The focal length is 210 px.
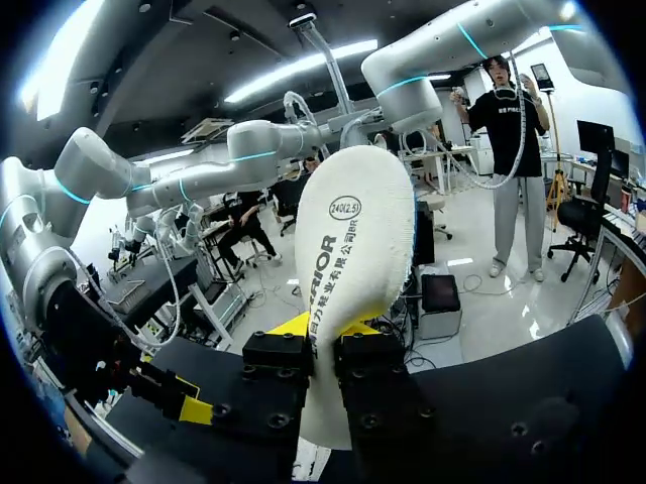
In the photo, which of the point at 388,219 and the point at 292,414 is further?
the point at 388,219

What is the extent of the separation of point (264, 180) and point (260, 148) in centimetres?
8.7

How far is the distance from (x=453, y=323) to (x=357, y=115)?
106.0cm

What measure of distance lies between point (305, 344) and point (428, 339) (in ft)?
3.826

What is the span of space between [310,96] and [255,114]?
4.267 ft

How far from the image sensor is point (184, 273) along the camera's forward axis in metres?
1.140

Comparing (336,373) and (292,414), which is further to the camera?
(336,373)

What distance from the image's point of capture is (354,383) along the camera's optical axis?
0.206 ft

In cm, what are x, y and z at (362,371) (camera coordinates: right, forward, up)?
(1.4, 6.8, -5.1)

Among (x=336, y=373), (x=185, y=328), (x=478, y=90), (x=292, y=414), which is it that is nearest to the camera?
(x=292, y=414)

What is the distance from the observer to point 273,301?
1.904 metres

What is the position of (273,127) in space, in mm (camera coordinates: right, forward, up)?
(-136, 498, 289)

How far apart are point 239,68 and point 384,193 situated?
4.145 m

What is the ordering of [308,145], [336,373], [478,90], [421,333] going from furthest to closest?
[478,90] → [421,333] → [308,145] → [336,373]

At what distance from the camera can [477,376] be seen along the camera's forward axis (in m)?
0.217

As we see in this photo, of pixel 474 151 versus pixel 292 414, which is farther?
pixel 474 151

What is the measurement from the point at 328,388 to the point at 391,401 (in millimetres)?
41

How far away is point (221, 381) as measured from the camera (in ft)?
1.128

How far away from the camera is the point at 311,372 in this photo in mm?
85

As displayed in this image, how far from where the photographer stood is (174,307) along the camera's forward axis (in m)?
1.608

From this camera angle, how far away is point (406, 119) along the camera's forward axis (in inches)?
13.52

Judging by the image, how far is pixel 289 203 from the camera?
1.725 m

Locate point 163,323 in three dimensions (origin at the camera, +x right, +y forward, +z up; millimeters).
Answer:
(-1013, 970, -540)
